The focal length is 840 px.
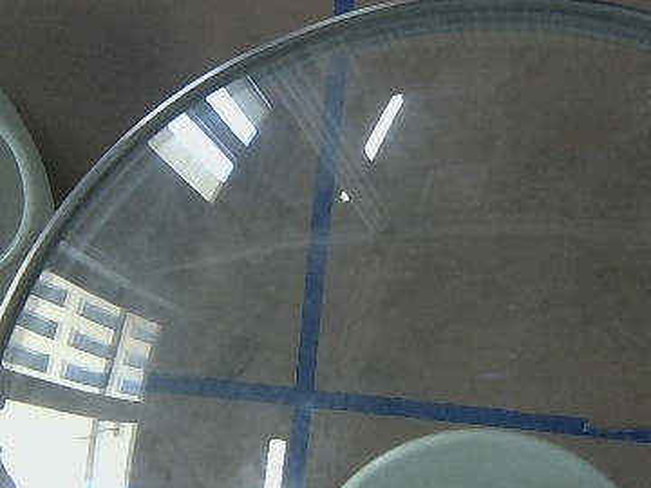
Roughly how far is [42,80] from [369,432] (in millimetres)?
248

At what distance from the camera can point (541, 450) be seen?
0.165m

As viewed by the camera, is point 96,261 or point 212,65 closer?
point 96,261

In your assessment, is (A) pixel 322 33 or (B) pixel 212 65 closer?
(A) pixel 322 33

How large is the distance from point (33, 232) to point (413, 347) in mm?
172

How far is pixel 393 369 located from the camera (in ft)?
1.278

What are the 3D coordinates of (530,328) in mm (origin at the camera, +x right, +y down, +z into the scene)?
(97, 40, 389)

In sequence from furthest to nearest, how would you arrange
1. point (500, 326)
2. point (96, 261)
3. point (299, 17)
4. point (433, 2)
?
point (299, 17), point (500, 326), point (96, 261), point (433, 2)

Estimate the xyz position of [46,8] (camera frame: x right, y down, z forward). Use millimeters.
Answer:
(-142, -121, 449)

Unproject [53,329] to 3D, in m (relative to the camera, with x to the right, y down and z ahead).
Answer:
(-0.070, 0.023, 0.226)

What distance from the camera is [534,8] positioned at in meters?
0.206

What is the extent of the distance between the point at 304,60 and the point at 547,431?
288 mm

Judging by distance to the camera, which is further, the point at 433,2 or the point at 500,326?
the point at 500,326

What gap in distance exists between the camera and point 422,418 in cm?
41.3

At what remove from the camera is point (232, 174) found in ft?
0.777

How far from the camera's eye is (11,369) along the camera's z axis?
22.0 centimetres

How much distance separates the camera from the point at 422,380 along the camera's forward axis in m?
0.399

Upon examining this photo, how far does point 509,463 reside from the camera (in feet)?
0.539

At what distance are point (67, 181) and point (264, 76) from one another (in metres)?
0.263

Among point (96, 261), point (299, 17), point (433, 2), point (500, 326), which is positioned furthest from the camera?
point (299, 17)

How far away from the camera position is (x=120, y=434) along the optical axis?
0.783ft

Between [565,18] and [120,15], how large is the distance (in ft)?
0.973

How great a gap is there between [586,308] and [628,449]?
0.099 meters
